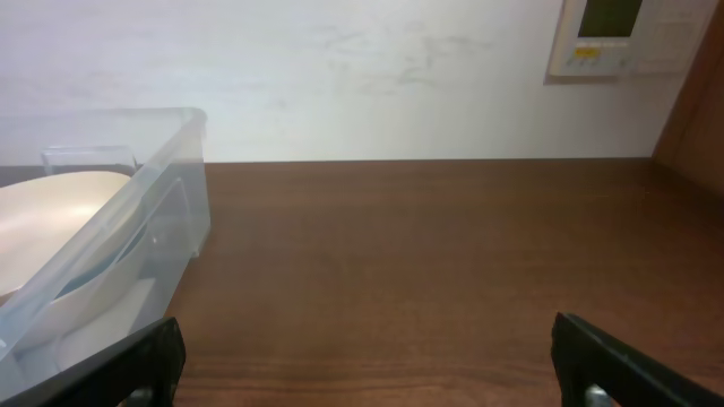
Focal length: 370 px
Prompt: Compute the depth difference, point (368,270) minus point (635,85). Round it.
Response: around -20 cm

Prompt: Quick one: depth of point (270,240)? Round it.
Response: around 42 cm

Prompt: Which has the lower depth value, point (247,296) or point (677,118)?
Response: point (247,296)

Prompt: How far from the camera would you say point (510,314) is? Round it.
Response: around 33 cm

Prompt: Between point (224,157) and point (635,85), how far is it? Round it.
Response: around 68 cm

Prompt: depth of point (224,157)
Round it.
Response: around 62 cm

